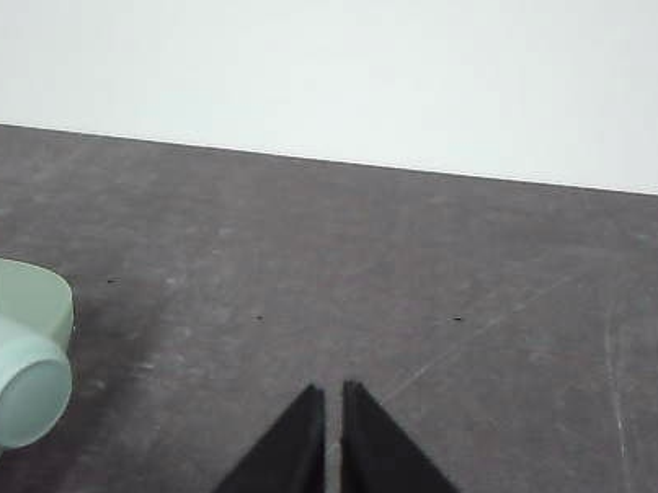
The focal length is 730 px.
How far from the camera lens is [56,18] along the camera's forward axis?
70.5 centimetres

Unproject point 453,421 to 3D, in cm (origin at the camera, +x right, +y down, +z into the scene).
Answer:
(6.4, 9.0, 37.9)

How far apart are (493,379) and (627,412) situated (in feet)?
0.235

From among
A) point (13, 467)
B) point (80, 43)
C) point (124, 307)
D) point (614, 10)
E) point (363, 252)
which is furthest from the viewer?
point (80, 43)

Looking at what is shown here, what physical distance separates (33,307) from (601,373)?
0.313 m

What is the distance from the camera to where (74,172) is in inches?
25.50

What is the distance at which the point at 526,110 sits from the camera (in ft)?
2.341

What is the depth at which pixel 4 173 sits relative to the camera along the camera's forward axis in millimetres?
628

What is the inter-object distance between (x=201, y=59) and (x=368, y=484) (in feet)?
2.199

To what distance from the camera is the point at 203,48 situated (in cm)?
70.8

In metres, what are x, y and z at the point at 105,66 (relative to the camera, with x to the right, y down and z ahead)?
(-0.219, -0.177, 0.721)

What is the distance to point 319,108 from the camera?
0.726 metres

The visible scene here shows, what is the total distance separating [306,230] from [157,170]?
17.6 centimetres

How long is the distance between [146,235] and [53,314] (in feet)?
0.708

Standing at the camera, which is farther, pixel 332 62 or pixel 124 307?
pixel 332 62

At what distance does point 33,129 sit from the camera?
2.437 ft

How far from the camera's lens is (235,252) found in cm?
53.4

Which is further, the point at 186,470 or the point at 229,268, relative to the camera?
the point at 229,268

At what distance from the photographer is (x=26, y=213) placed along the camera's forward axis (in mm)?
562

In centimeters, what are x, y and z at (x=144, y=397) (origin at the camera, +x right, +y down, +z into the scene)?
(-9.3, 7.6, 37.4)

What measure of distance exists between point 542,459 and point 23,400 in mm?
255

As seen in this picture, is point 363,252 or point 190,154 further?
point 190,154

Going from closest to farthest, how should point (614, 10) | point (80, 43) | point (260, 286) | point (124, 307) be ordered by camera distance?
point (124, 307)
point (260, 286)
point (614, 10)
point (80, 43)
